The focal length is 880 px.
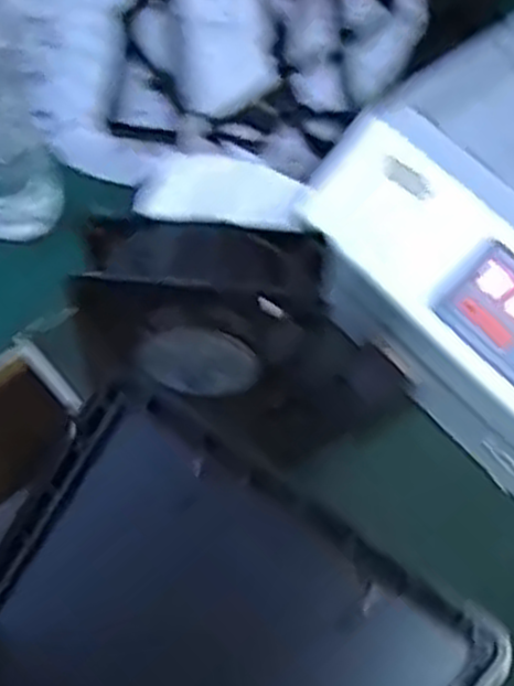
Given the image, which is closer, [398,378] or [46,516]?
[46,516]

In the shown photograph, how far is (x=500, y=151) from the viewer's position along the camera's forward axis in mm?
457

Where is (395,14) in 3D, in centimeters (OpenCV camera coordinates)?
(9.0, -21.2, 63.7)

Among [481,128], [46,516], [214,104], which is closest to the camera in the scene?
[46,516]

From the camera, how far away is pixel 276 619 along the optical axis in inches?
8.35

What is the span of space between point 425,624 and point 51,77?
0.55 meters

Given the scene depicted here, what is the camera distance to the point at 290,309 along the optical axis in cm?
41.0

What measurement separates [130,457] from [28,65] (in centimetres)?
49.4

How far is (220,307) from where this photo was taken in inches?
16.67

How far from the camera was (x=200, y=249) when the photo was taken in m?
0.42

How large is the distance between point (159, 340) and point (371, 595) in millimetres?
259

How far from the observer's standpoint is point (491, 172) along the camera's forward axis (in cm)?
45.2

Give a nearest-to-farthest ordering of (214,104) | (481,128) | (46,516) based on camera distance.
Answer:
(46,516) → (481,128) → (214,104)

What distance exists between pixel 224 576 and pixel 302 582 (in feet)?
0.07

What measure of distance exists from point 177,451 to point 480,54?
352 millimetres

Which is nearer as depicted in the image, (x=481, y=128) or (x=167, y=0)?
(x=481, y=128)

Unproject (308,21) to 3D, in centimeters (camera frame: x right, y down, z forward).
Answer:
(3.2, -20.5, 62.4)

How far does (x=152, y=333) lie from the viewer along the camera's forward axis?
1.446 feet

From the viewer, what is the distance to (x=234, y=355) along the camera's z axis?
44.6cm

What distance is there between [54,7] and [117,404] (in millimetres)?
509

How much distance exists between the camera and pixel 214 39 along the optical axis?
2.047 ft

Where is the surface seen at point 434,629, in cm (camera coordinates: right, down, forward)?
(4.1, 6.6, 19.7)

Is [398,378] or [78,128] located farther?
[78,128]
